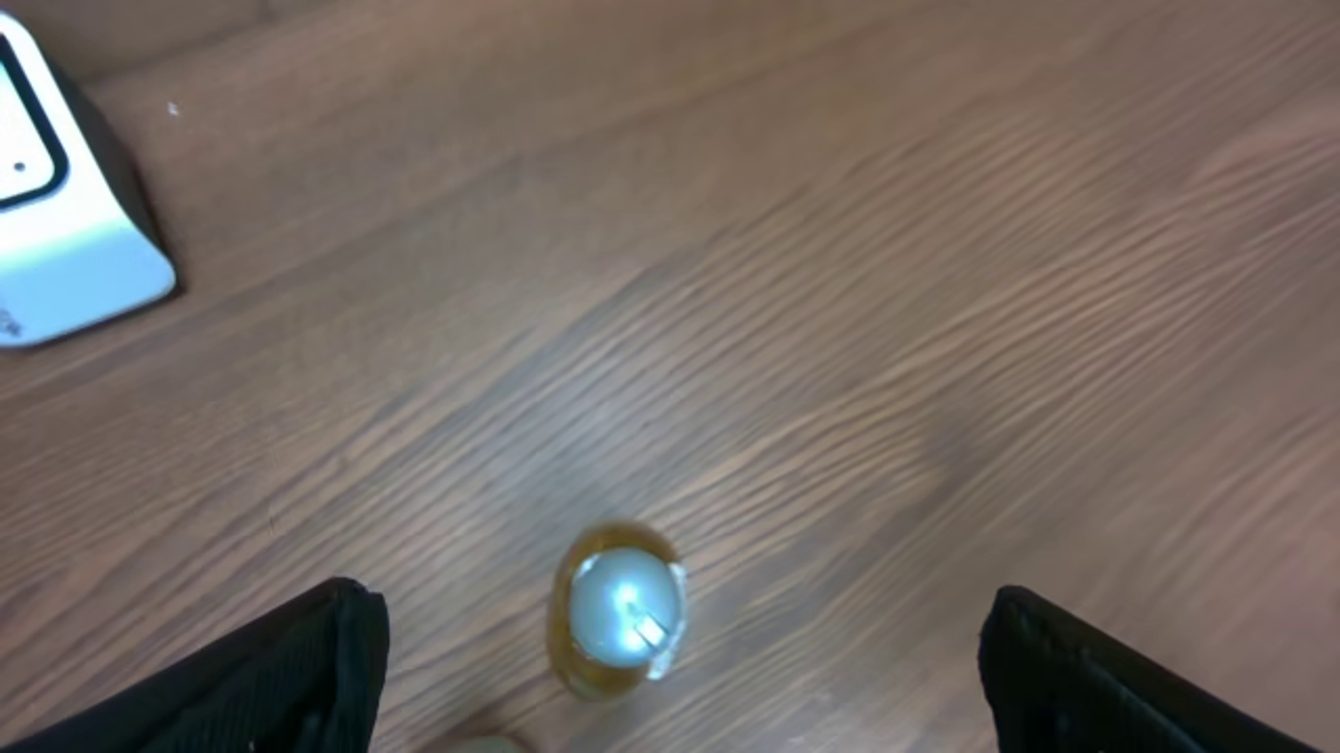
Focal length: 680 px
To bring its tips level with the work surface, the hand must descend 25.6 centimeters.
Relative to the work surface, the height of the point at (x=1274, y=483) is 0.0 centimeters.
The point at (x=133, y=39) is 1.5 centimeters above the work surface.
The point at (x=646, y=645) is 16.2 centimeters above the work surface.
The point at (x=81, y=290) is 3.1 centimeters above the work surface.
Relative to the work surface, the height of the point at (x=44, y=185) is 6.8 centimeters.
